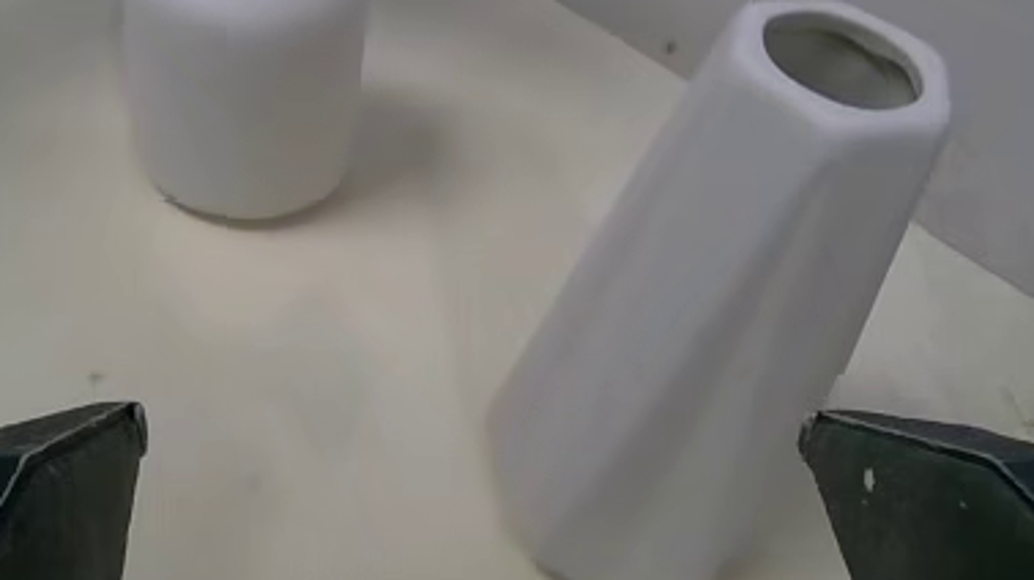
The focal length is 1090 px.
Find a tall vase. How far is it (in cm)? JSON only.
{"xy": [709, 315], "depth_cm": 22.2}
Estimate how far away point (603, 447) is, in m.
0.253
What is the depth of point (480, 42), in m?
0.439
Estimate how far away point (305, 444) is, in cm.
30.1
